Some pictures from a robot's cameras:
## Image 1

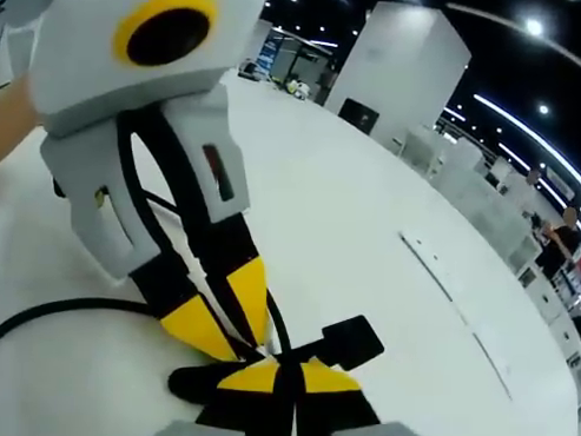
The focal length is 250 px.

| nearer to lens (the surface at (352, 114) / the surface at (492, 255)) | The surface at (492, 255). |
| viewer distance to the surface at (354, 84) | 2.8 m. |
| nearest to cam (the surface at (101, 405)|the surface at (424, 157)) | The surface at (101, 405). |
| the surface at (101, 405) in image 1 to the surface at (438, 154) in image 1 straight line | 2.7 m. |
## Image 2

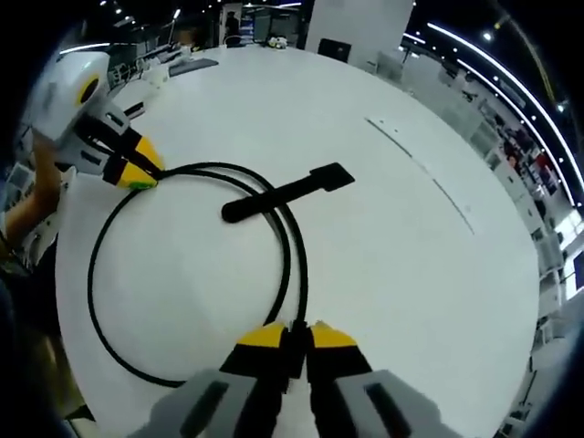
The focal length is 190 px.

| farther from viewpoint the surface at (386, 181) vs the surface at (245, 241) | The surface at (386, 181). |
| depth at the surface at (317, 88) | 0.4 m. |
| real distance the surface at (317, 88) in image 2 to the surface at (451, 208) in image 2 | 0.4 m. |
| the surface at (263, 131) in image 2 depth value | 0.2 m. |
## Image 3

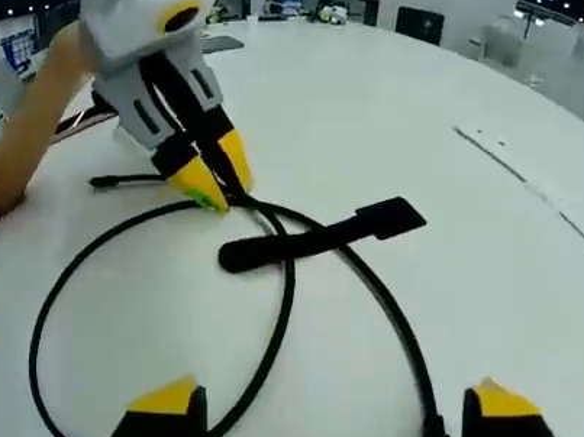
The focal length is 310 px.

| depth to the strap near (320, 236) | 0.2 m. |
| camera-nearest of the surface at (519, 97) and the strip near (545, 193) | The strip near (545, 193). |
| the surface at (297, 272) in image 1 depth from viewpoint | 0.2 m. |
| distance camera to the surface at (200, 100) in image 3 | 0.2 m. |
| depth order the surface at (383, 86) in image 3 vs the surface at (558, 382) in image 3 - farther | The surface at (383, 86) in image 3. |
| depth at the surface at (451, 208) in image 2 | 0.2 m. |
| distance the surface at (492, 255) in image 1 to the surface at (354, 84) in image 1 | 2.9 m. |
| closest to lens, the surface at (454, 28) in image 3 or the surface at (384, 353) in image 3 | The surface at (384, 353) in image 3. |
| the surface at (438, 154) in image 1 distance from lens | 2.1 m. |
